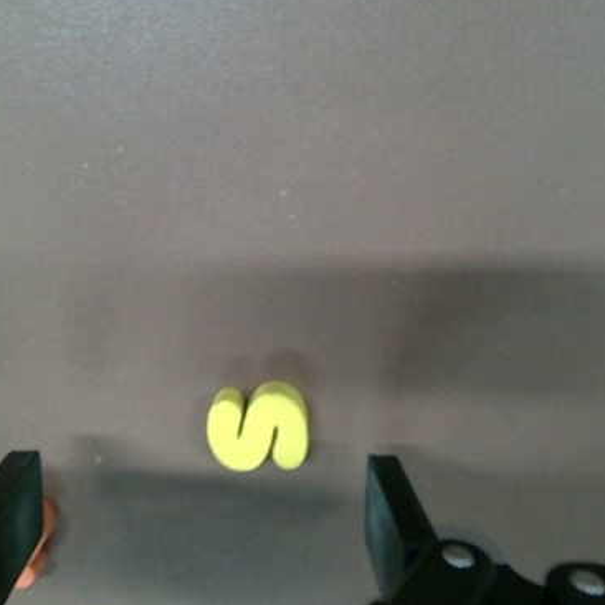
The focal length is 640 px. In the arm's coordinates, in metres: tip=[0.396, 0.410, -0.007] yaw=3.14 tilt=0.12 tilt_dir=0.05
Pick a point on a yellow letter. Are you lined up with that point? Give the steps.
Yellow letter: at (240, 432)
Spot straight below the gripper: (212, 466)
Error right in the image ≈ 0.009 m
Error up in the image ≈ 0.014 m
Image right, in the arm's axes = (cos(yaw), sin(yaw)) = (cos(3.14), sin(3.14)) = (-1.000, 0.002)
Image up, in the arm's axes = (-sin(yaw), cos(yaw)) = (-0.002, -1.000)
Move = error right × image right + error up × image up = 0.009 × (-1.000, 0.002) + 0.014 × (-0.002, -1.000) = (-0.009, -0.014) m
New position = tip + move = (0.396, 0.410) + (-0.009, -0.014) = (0.387, 0.396) m
Length of the move = √((-0.009)² + (-0.014)²) = 0.017 m
Lined up (within 0.02 m)? 0.017 < 0.02, so yes
